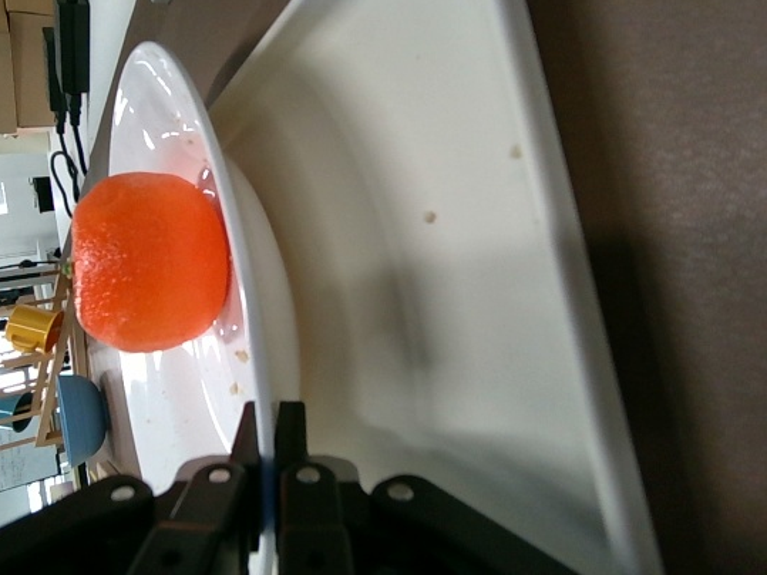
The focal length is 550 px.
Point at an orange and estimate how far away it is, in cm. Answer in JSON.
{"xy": [148, 234], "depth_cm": 18.6}
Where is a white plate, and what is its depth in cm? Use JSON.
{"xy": [386, 120], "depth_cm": 14.1}
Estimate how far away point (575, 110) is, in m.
0.098
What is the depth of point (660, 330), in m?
0.089
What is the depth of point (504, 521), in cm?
12.0
